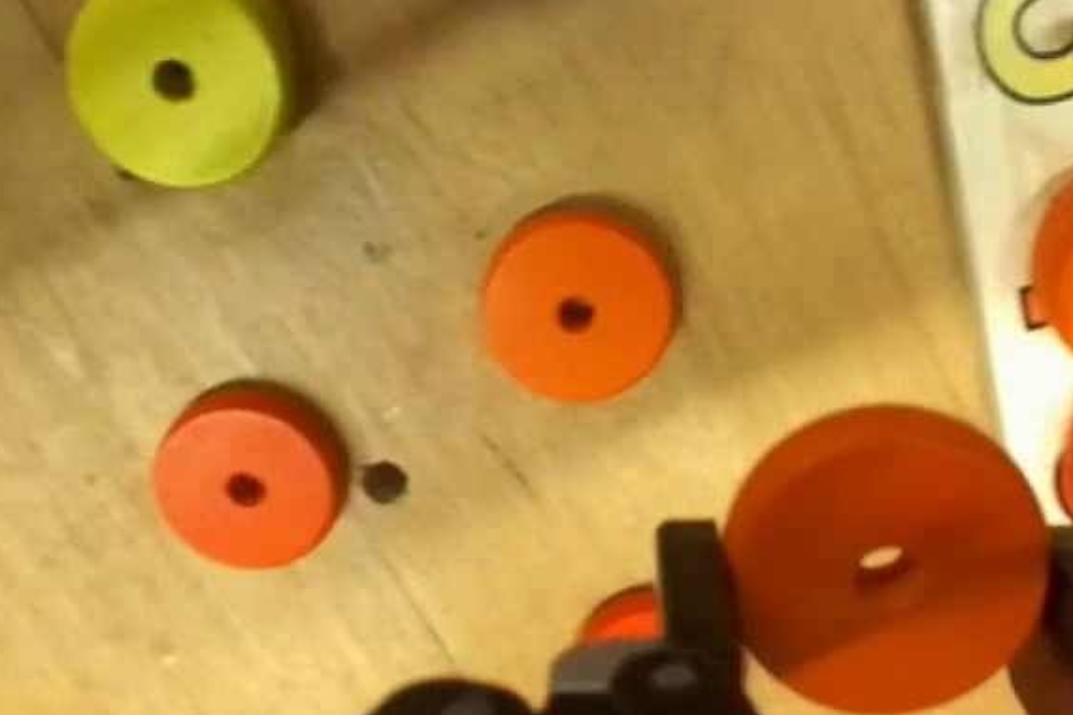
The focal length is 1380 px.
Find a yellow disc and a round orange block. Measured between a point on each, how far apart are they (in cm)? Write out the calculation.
Yellow disc: pixel (181, 51), depth: about 23.0 cm
Round orange block: pixel (887, 532), depth: about 15.6 cm
Gap in the image plane: about 12.7 cm
Depth gap = 23.0 - 15.6 = 7.4 cm
Total distance = sqrt(gap in the image plane^2 + depth gap^2) = sqrt(12.7^2 + 7.4^2) = 14.7 cm
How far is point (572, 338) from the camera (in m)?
0.26
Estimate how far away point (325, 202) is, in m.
0.26
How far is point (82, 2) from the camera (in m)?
0.25
